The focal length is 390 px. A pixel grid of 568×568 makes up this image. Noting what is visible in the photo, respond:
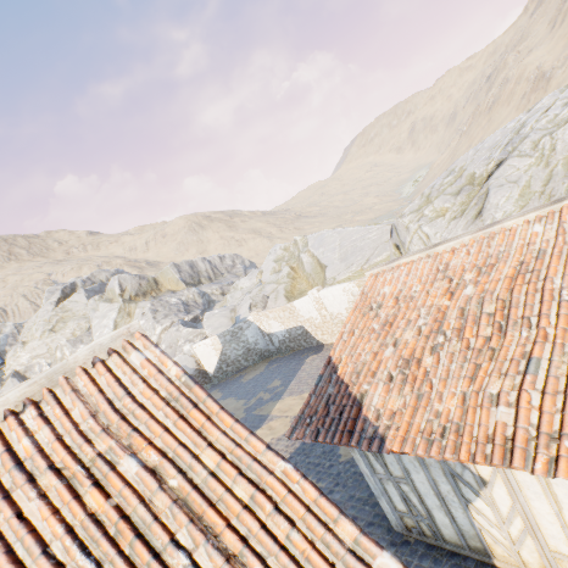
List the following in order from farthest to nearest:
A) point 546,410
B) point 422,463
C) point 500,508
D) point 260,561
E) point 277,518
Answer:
point 422,463, point 500,508, point 546,410, point 277,518, point 260,561

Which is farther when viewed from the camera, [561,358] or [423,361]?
[423,361]

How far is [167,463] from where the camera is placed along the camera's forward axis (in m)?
3.50

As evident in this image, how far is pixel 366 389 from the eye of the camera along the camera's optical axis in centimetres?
605

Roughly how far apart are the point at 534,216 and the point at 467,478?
4.17 metres

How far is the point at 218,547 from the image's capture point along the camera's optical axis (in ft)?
9.77

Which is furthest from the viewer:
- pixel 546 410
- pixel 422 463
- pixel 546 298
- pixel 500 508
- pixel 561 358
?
pixel 422 463

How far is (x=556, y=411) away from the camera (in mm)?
3737

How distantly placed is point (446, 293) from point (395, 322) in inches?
38.4

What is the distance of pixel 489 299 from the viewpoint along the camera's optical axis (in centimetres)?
552

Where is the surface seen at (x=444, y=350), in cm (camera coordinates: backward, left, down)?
(-547, -230, 97)

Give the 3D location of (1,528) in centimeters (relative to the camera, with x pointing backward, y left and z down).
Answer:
(-307, 228, 199)

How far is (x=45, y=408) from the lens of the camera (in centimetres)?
397

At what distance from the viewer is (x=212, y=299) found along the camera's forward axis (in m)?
44.8

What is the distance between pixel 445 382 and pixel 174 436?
11.3 ft

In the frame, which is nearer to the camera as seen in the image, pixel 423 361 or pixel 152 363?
pixel 152 363

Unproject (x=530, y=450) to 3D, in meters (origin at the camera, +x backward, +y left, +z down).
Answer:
(-3.62, -2.41, 1.63)

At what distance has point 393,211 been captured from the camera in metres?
79.5

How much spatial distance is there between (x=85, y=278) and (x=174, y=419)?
63.4 m

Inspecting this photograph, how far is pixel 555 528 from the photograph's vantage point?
15.4 ft

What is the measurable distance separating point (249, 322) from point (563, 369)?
76.5 feet

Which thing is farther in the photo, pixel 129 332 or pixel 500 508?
pixel 500 508

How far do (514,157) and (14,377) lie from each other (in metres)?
55.2
